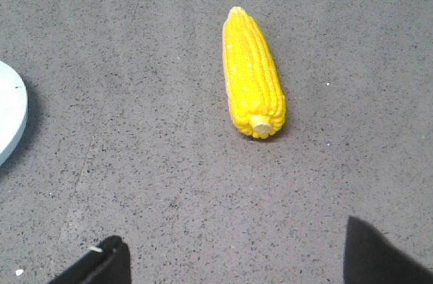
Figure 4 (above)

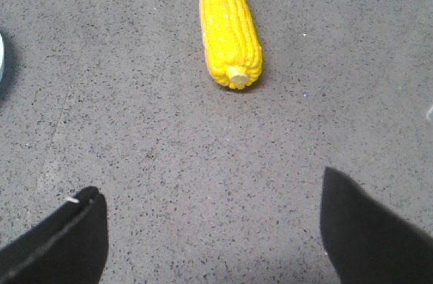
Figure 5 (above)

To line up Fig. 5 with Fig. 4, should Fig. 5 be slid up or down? down
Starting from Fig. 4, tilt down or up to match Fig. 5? down
